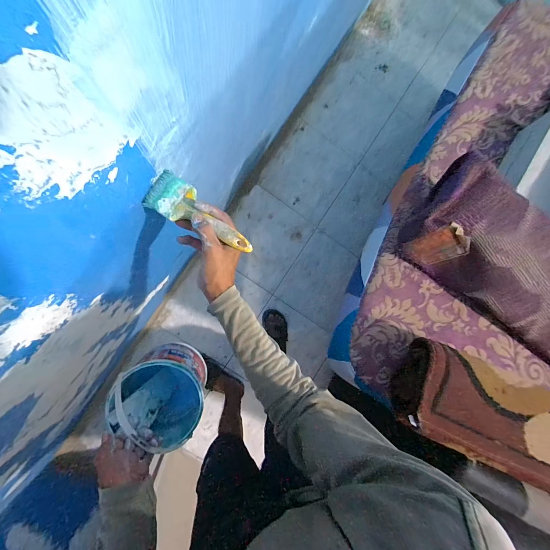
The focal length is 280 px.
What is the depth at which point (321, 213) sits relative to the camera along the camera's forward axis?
4.632 feet

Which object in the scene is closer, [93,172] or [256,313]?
[93,172]

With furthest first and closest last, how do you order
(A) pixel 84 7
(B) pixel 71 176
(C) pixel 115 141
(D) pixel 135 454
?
(D) pixel 135 454 > (C) pixel 115 141 > (B) pixel 71 176 > (A) pixel 84 7

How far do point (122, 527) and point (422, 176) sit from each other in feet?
3.048

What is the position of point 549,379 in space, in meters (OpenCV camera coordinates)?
(0.670, 0.256, 0.675)

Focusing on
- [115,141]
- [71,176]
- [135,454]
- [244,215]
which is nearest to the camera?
[71,176]

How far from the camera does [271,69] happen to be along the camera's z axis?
0.628 meters

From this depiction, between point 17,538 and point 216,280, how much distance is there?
120.1 centimetres

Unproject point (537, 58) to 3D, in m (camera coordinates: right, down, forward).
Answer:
(0.765, -0.630, 0.807)

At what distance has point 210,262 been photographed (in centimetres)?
39.2

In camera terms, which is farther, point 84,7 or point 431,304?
point 431,304

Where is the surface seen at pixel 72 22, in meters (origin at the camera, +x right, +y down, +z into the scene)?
(-0.129, -0.161, 0.176)

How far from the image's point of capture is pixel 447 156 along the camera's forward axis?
75.8cm

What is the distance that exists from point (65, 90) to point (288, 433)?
44.8 cm

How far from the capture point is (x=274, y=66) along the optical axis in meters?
0.632

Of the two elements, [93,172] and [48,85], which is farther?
[93,172]

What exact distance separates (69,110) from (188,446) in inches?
55.97

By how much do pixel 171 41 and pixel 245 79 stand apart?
282 millimetres

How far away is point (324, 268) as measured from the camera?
4.427 feet

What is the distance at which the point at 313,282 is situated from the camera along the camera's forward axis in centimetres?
135.7

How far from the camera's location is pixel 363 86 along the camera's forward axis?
152.2cm

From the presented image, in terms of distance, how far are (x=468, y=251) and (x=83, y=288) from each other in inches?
28.72

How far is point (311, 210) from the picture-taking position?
1.395 m
